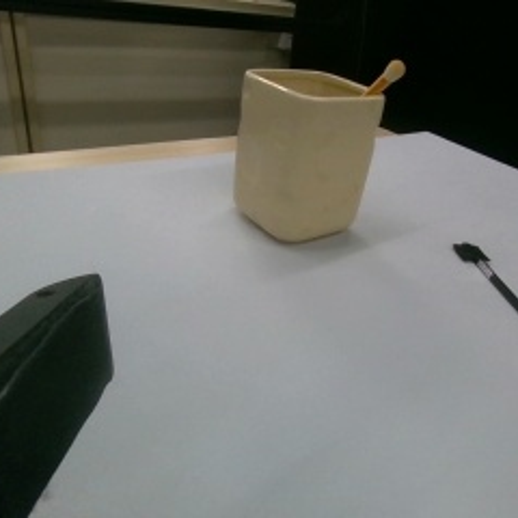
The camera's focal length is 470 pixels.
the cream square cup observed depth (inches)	12
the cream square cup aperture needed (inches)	4
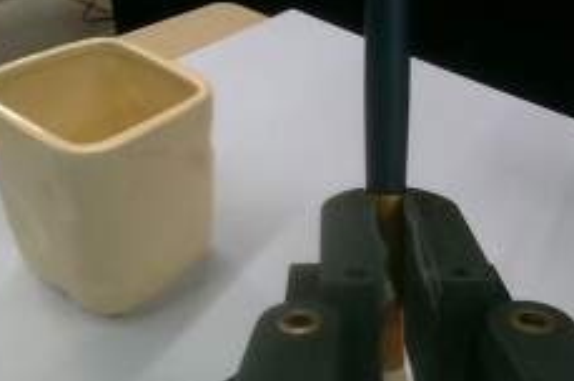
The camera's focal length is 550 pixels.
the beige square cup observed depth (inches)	12
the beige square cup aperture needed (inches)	4
